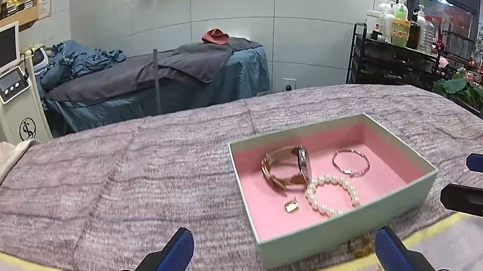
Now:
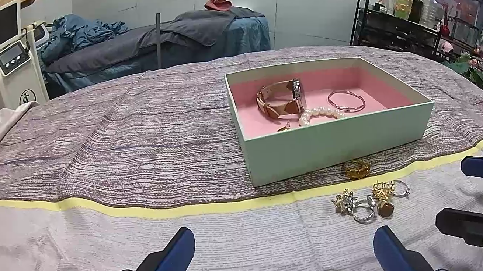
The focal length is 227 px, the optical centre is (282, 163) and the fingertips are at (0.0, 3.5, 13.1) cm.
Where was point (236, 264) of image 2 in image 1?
out of view
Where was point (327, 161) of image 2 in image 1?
[334, 243]
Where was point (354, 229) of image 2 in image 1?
out of view
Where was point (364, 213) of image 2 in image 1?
out of view
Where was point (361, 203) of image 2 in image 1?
out of view
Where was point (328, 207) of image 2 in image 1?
out of view
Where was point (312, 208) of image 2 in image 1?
out of view
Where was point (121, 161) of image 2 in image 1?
[132, 235]
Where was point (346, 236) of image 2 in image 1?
out of view
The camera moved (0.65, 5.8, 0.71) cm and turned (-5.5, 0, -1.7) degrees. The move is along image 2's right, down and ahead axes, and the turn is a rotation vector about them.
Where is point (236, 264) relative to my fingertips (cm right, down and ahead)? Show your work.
Same point in image 1: out of view, so can't triangulate
Depth ≈ 13.2 cm
Right of the camera ≈ -2.9 cm
Down from the camera ≈ 6.5 cm
Offset = (right, down, depth) - fingertips = (-2.9, 6.5, 13.2) - (0.0, 3.5, 13.1) = (-2.9, 3.0, 0.1) cm
Between the fingers? no
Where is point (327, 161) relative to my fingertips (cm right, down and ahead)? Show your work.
Same point in image 1: (334, 243)
Lens distortion: too large to triangulate
Depth ≈ 19.6 cm
Right of the camera = (x - centre x) × depth / focal length = (327 - 282) × 19.6 / 227 = 3.9 cm
Down from the camera = (y - centre y) × depth / focal length = (161 - 163) × 19.6 / 227 = -0.2 cm
Offset = (right, down, depth) - fingertips = (3.9, -0.2, 19.6) - (0.0, 3.5, 13.1) = (3.9, -3.7, 6.5) cm
Between the fingers? no
